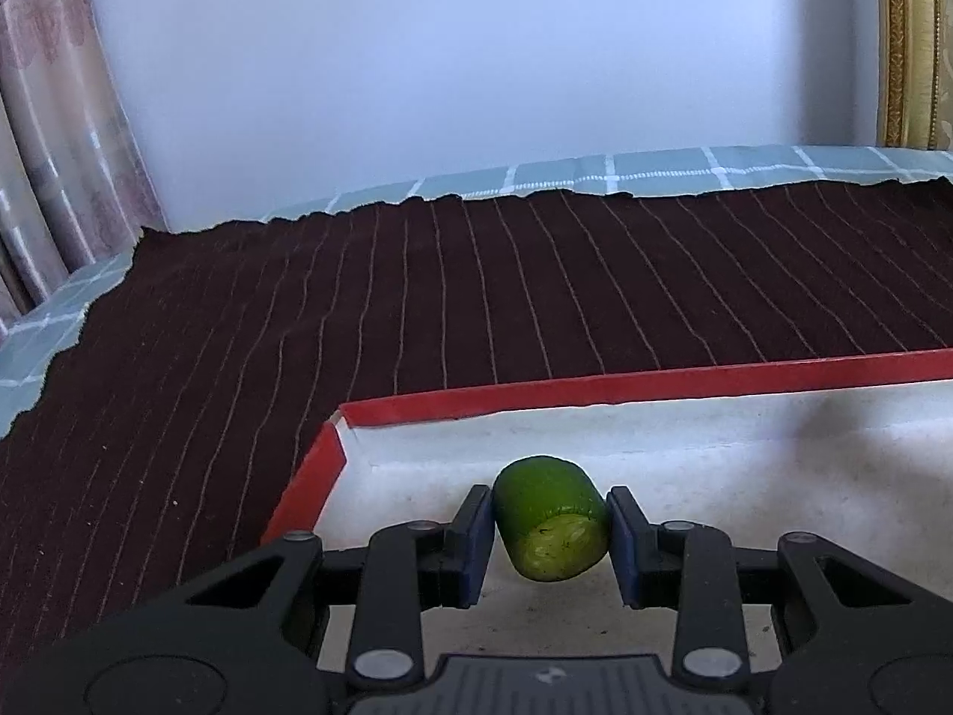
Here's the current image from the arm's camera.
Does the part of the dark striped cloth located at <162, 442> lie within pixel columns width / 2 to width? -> No
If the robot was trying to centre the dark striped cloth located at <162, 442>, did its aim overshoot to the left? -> No
